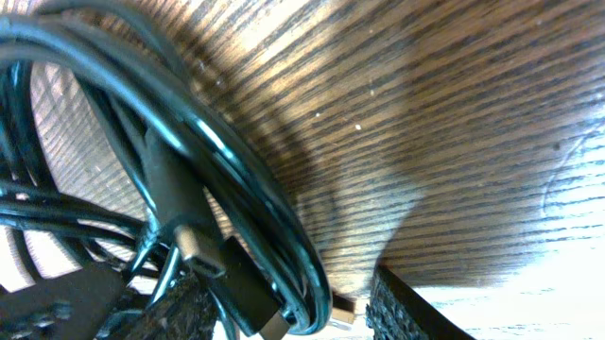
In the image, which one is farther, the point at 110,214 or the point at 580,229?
the point at 110,214

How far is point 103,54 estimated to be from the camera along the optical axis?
0.074m

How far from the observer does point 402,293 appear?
7.3 centimetres

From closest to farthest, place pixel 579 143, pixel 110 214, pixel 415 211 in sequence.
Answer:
pixel 579 143, pixel 415 211, pixel 110 214

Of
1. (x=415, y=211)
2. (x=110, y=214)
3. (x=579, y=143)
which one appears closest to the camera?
(x=579, y=143)

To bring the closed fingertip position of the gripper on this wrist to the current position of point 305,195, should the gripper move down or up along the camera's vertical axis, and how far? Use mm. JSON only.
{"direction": "up", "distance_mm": 27}

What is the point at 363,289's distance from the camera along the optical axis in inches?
4.03

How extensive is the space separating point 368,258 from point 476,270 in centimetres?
2.9

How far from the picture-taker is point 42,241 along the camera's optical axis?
0.242 meters

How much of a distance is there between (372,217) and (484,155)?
3.3 centimetres

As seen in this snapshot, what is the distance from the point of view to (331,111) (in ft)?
0.242

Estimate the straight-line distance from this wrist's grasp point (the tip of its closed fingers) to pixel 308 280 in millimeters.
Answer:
6

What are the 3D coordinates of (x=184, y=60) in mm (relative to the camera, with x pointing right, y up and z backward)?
(-32, 30, -85)

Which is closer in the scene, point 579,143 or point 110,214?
point 579,143

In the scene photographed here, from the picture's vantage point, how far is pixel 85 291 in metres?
0.099

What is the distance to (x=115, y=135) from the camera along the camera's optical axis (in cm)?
9.6

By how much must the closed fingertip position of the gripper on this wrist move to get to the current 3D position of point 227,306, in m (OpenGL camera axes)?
(-0.020, -0.004, 0.008)

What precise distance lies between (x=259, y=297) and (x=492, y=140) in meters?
0.074

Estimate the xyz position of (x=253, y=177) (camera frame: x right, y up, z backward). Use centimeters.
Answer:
(-1.2, -0.2, -7.8)

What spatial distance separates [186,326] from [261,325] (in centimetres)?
3.0

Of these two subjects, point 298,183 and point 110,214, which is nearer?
point 298,183

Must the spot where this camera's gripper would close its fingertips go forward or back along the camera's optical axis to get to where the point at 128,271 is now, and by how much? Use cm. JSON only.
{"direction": "forward", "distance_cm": 1.8}

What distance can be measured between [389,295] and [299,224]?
1.14 inches

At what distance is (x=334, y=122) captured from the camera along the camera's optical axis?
2.94 inches

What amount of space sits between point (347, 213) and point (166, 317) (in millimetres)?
52

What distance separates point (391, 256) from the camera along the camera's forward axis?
3.52 inches

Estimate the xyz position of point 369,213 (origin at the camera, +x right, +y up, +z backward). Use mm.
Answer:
(19, -13, -85)
